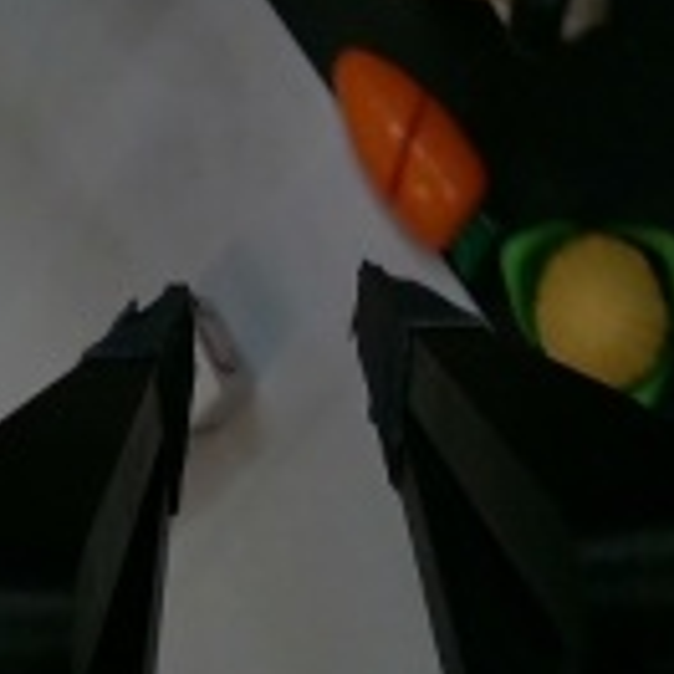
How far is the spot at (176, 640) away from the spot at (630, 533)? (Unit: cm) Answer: 31.5 centimetres
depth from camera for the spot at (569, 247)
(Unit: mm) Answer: 271 millimetres
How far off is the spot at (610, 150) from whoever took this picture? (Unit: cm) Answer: 31.7 centimetres
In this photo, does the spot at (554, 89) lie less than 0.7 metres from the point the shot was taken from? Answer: yes
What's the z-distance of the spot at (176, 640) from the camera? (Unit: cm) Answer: 36.4 centimetres
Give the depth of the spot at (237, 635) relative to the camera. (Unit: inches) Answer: 14.0 inches
